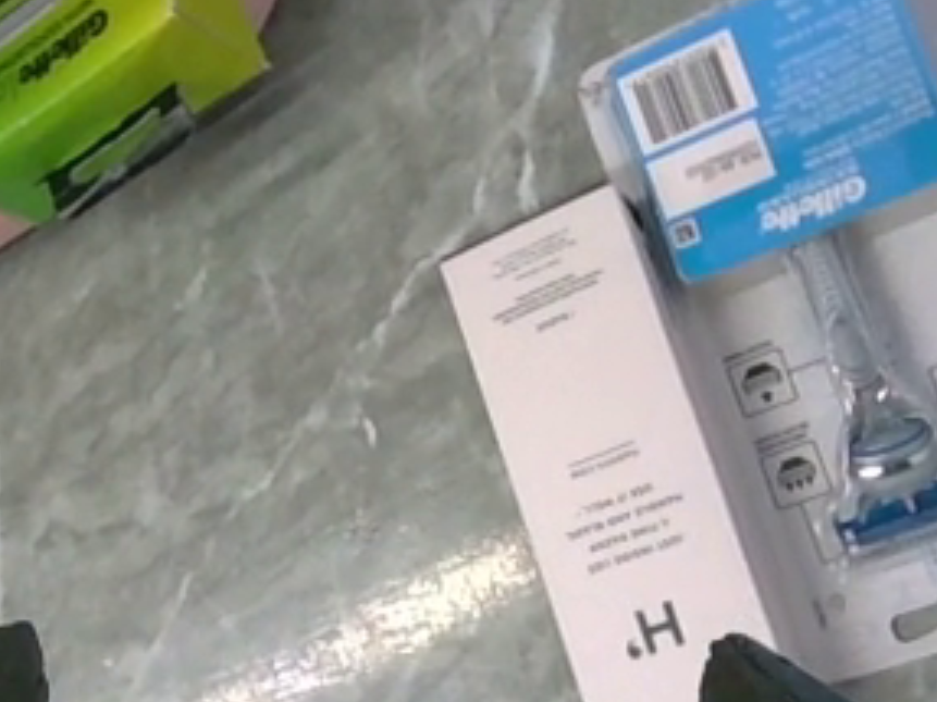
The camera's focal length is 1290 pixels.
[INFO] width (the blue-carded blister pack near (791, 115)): 8.0 centimeters
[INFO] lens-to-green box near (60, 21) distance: 37.2 centimeters
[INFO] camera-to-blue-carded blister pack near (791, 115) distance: 35.1 centimeters
